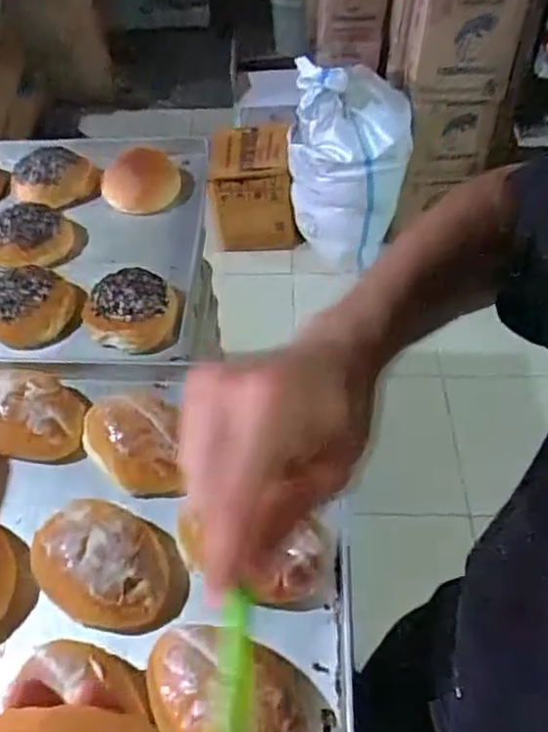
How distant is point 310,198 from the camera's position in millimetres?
1767

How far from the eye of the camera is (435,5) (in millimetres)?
1516

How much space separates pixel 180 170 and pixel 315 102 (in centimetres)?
84.0

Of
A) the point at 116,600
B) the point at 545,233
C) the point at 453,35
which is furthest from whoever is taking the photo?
the point at 453,35

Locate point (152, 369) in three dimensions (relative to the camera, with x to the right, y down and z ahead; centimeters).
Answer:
(-13.6, 0.3, 71.5)

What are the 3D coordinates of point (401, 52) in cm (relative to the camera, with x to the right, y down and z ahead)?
(38.5, -94.6, 190.8)

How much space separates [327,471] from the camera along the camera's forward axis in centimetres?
28.5

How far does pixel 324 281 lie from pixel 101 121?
1264 millimetres

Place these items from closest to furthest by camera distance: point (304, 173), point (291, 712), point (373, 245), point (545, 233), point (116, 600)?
point (545, 233), point (291, 712), point (116, 600), point (304, 173), point (373, 245)

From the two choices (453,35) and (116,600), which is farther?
(453,35)

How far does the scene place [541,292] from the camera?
45.0cm

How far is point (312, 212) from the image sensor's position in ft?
5.896

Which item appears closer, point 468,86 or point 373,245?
point 468,86

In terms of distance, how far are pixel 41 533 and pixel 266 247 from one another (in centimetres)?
161.0

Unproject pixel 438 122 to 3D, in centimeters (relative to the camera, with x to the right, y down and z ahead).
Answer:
(44.4, -65.7, 171.8)

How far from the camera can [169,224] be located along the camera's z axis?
0.946m

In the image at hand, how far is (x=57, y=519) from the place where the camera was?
0.587 m

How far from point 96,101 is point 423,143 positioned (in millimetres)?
1554

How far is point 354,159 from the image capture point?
5.536 feet

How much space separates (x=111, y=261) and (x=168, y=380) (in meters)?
0.266

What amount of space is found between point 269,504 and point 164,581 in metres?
0.335

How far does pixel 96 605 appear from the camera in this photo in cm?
55.3

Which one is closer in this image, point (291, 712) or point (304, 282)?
point (291, 712)
